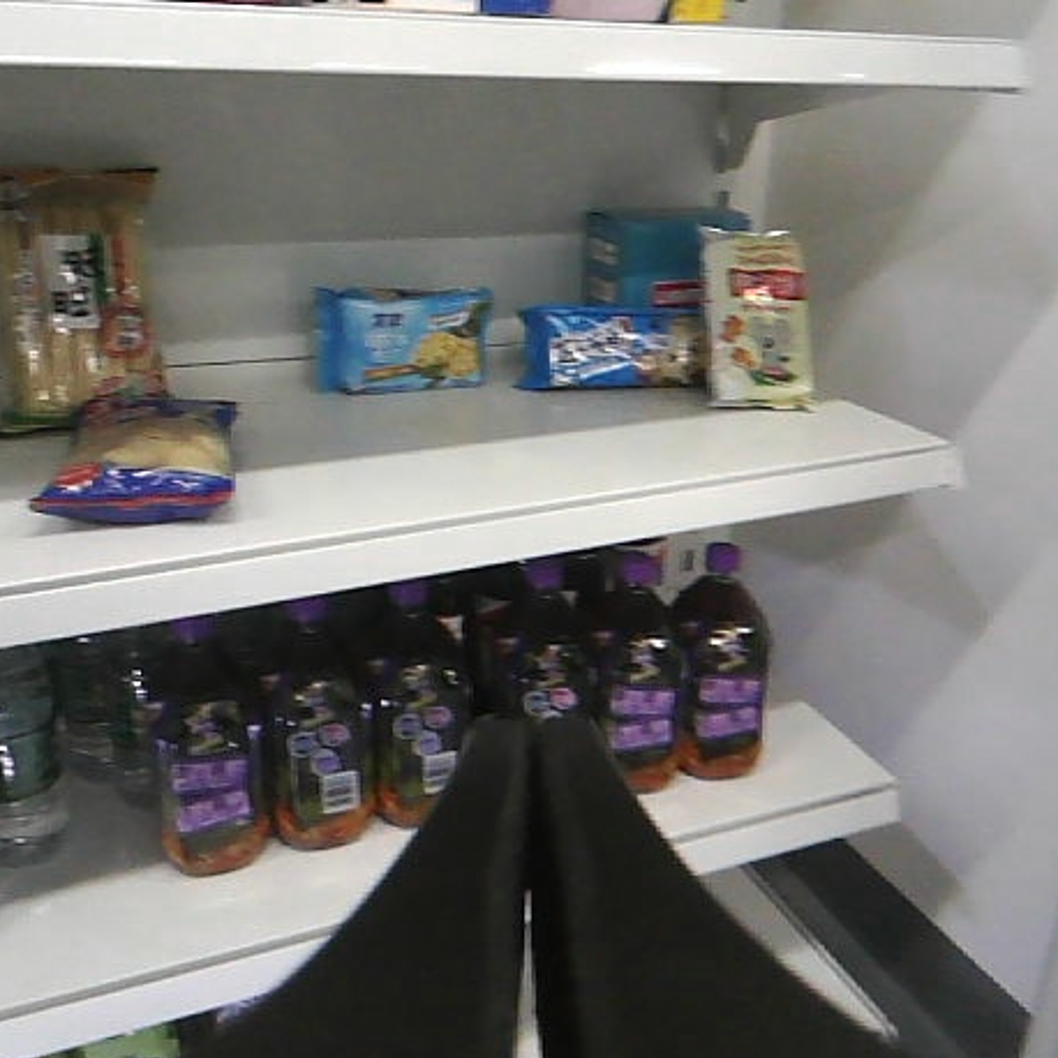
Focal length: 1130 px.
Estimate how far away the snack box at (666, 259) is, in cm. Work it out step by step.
Physical size ≈ 9.3 cm
Opposite edges: (666, 209), (666, 306)
Size in the image = 306 - 209 = 97 px
Distance from the camera = focal length · physical size / size in the image = 1130 · 9.3 / 97 = 108.3 cm
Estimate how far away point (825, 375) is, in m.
1.336
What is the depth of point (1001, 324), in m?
1.116
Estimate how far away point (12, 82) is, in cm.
86.3
